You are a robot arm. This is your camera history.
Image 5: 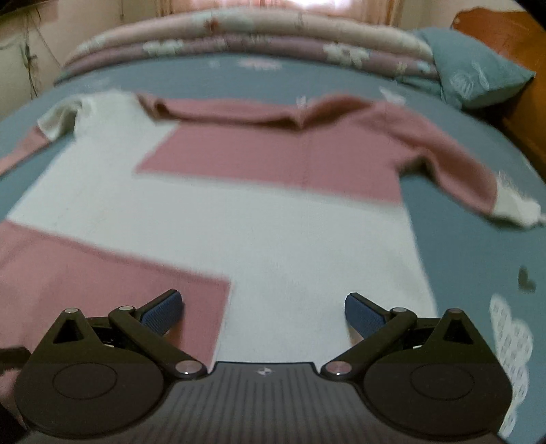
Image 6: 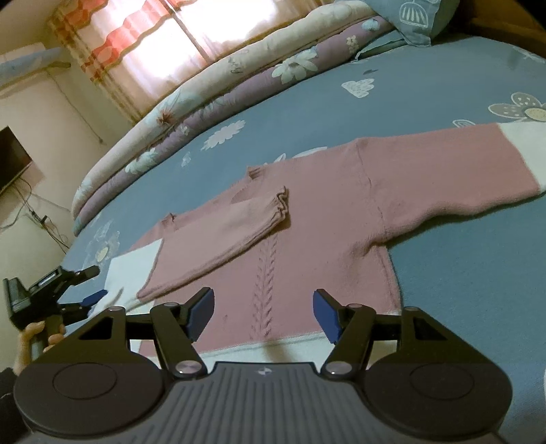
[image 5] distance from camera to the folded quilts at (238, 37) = 73 centimetres
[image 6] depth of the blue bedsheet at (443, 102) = 27 centimetres
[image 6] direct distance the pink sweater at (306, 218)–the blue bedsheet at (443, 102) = 29 centimetres
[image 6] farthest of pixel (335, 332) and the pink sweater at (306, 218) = the pink sweater at (306, 218)
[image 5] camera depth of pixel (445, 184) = 25 centimetres
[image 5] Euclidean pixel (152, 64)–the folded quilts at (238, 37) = 33 centimetres
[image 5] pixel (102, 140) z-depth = 29 centimetres
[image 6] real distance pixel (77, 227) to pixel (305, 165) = 139 centimetres
